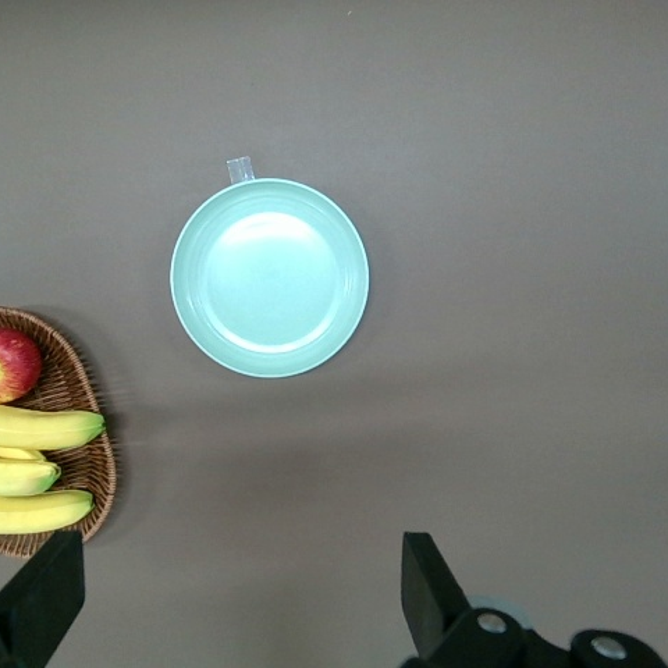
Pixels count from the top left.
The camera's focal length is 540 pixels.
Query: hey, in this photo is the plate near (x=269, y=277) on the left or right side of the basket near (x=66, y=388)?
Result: right
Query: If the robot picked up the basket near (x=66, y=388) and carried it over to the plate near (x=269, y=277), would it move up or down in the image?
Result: up
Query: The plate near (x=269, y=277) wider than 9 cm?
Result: yes
